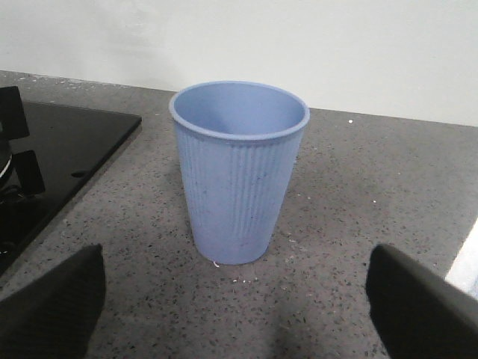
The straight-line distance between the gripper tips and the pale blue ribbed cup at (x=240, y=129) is 15 cm.
